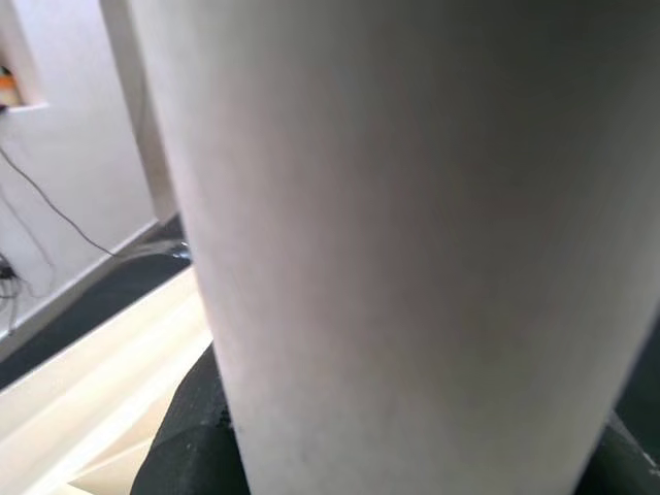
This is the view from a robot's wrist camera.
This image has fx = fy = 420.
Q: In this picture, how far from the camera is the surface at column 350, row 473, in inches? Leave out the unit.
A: 2.4
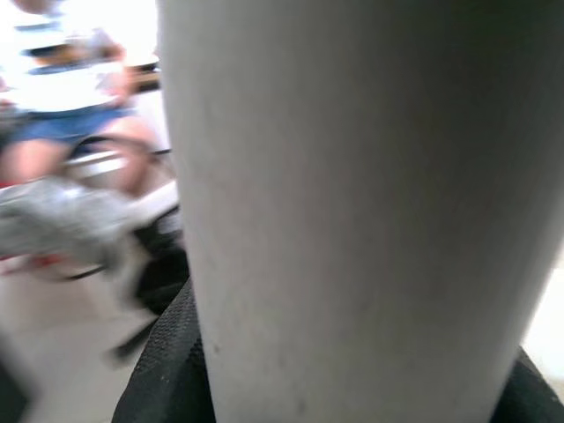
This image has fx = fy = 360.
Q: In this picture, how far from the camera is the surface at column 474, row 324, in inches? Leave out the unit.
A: 2.1
